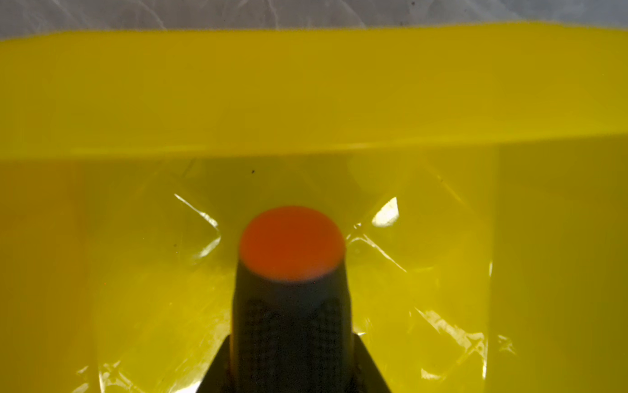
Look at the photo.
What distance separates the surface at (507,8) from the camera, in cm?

Roughly 11.7 cm.

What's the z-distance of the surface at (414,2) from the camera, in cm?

Estimated at 11.2 cm.

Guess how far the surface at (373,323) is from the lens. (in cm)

Roughly 13.5 cm from the viewpoint.

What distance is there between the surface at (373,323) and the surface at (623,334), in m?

Roughly 0.076 m.

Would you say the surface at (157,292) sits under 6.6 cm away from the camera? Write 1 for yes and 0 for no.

0

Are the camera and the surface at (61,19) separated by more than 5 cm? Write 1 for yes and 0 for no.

1

